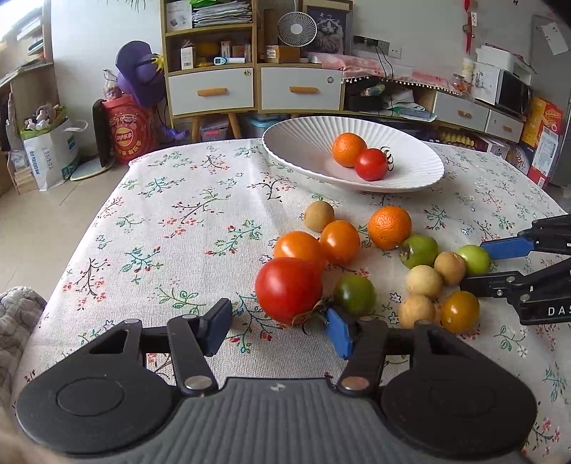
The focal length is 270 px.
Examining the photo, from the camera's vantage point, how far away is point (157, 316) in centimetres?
15.5

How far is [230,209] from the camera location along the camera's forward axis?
24.4cm

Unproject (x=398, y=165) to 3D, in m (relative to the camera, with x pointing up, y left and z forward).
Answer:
(0.094, -0.144, 0.284)

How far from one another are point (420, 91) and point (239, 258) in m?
1.437

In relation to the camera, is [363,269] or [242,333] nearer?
[242,333]

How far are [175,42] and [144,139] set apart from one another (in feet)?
1.581

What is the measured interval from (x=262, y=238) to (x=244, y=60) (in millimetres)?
1026

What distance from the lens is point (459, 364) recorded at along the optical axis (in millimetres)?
58

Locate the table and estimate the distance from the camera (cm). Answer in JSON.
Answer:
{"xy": [200, 221], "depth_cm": 23.0}

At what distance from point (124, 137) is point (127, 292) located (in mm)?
1168

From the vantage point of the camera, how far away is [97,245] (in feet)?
0.674

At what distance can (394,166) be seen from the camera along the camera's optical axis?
0.287 m

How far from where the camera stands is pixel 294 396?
0.055 meters

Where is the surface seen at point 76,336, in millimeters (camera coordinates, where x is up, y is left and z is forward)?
(-64, 138, 136)

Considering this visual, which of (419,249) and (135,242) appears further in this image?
(135,242)

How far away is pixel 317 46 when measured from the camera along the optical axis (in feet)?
3.421

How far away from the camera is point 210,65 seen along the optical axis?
2.959 feet

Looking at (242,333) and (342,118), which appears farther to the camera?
(342,118)
